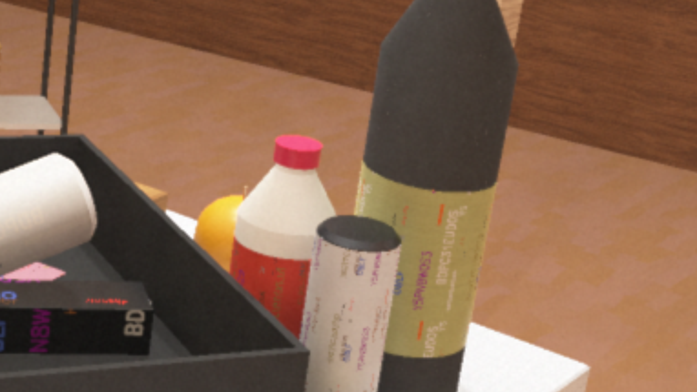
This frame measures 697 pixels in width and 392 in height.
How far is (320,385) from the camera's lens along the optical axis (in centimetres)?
103.0

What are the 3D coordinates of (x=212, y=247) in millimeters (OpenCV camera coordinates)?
(-101, 38, 1228)

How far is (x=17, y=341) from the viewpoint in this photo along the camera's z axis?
107.7cm

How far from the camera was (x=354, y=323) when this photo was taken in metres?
1.01

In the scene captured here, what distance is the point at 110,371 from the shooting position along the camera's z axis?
36.25 inches

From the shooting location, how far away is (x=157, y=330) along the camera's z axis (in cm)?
114.9

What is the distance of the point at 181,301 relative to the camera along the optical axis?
113.2 cm

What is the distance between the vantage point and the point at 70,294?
3.608 ft

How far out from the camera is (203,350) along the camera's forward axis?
1.10 meters

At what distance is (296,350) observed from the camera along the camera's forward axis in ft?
3.21
